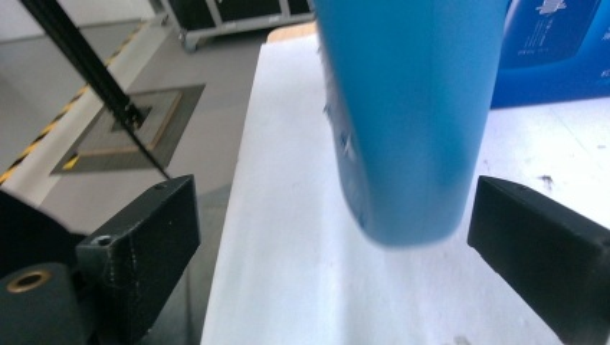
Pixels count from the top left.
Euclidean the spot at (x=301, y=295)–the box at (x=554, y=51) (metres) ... 0.273
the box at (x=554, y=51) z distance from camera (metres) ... 0.247
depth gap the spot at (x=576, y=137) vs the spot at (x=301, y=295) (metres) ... 0.045
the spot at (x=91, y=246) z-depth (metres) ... 0.062
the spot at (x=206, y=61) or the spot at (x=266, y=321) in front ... spot at (x=266, y=321)
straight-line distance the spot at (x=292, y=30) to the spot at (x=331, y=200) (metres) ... 0.357
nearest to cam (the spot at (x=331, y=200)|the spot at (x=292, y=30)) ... spot at (x=331, y=200)
